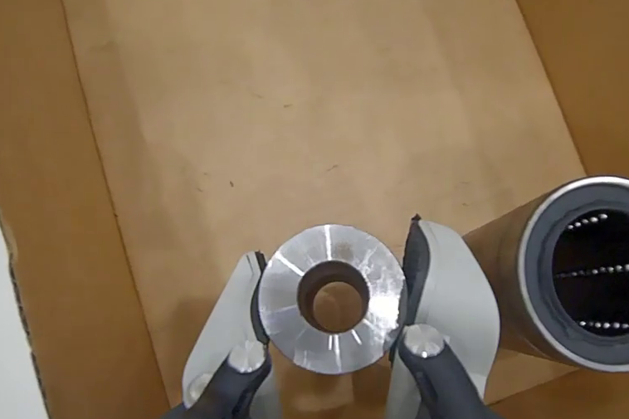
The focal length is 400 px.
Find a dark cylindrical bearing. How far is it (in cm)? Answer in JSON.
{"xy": [592, 271], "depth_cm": 12.3}
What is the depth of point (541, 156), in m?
0.174
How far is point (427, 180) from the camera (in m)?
0.173
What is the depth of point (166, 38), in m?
0.175
